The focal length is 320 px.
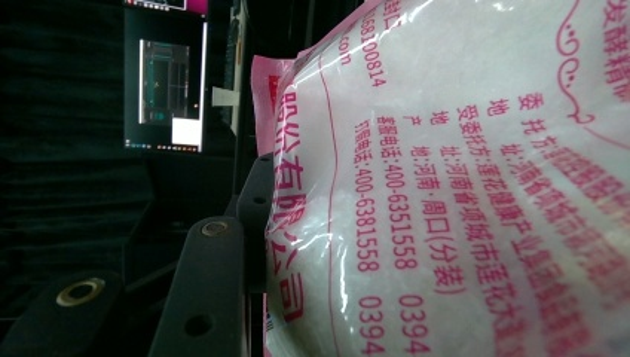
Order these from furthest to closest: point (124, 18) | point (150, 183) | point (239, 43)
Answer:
point (150, 183) > point (124, 18) > point (239, 43)

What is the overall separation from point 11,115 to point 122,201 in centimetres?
86.0

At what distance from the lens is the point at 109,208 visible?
93.43 inches

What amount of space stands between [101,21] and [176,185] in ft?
3.79

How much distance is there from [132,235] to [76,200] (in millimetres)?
965

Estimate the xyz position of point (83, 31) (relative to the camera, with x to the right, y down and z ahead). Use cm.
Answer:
(-149.0, -94.7, 206.0)

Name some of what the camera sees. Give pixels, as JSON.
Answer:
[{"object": "bag", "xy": [462, 185]}]

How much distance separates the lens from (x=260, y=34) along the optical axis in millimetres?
1422

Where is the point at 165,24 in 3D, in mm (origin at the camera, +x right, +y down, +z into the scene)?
(-851, -878, 1821)

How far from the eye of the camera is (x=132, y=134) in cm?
192.1

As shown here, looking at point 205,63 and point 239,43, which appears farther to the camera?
point 205,63

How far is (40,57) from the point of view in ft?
6.73

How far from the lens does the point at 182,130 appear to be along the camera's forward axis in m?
1.96

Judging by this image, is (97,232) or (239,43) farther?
(97,232)

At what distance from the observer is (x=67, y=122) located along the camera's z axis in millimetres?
2176

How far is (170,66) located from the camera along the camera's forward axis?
1870 millimetres

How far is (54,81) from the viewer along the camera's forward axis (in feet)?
6.89

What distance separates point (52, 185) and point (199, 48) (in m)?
1.48
